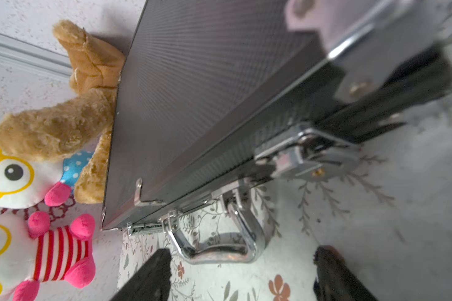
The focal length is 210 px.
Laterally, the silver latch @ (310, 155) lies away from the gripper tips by 22 millimeters to the right.
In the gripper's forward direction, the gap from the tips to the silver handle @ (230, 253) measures 31 millimeters.
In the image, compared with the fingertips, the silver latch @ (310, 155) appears higher.
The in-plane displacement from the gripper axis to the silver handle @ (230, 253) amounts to 9 millimeters to the left and 35 millimeters down.
